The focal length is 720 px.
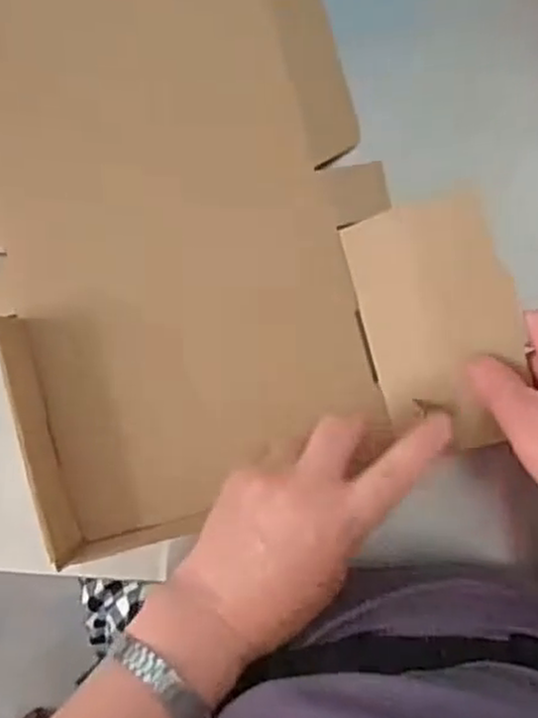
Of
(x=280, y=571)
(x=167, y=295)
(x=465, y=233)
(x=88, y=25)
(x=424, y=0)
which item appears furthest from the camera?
(x=424, y=0)

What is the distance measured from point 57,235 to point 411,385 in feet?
0.809

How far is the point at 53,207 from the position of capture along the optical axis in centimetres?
46.9

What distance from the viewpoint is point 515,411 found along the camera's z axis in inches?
14.01

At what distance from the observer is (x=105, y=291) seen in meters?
0.490

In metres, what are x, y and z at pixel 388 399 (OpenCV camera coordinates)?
(0.070, 0.023, 0.427)

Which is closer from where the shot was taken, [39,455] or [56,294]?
[39,455]

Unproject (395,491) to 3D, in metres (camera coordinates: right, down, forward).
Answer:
(0.060, 0.063, 0.348)

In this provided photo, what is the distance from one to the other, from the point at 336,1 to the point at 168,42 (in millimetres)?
543

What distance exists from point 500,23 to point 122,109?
47.4cm

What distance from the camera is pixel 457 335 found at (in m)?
0.400

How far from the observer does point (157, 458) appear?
49.6cm

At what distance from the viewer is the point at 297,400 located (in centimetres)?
53.6

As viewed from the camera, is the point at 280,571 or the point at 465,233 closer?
the point at 280,571

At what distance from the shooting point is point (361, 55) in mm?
952

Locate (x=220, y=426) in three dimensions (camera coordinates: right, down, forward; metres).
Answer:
(-0.035, 0.049, 0.519)

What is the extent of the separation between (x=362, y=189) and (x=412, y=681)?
0.935ft

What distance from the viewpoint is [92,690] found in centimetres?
31.2

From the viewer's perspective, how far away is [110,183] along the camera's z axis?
0.487m

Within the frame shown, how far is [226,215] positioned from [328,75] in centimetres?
11.6

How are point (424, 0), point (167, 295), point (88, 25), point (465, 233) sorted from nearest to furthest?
point (465, 233)
point (88, 25)
point (167, 295)
point (424, 0)

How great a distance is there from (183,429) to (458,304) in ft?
0.695

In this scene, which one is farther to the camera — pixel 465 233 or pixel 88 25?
pixel 88 25
